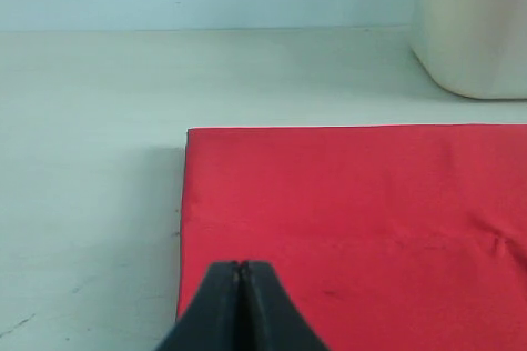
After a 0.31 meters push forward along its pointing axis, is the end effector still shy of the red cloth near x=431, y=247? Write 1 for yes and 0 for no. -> 0
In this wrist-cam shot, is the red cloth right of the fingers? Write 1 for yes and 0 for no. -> 1
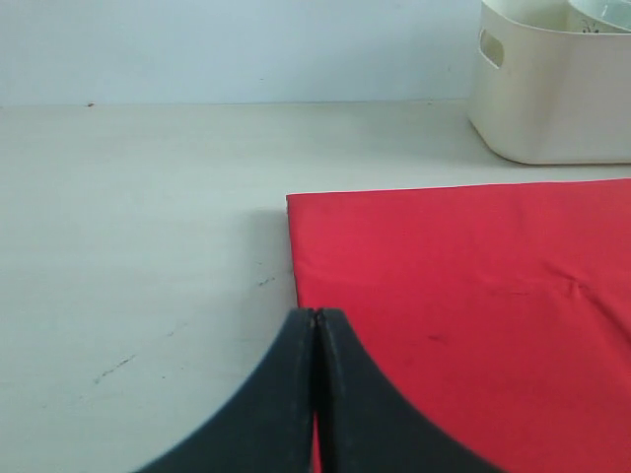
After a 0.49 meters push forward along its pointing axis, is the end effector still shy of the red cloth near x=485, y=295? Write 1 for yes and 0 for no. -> 0
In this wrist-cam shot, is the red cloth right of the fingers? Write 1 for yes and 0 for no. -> 1
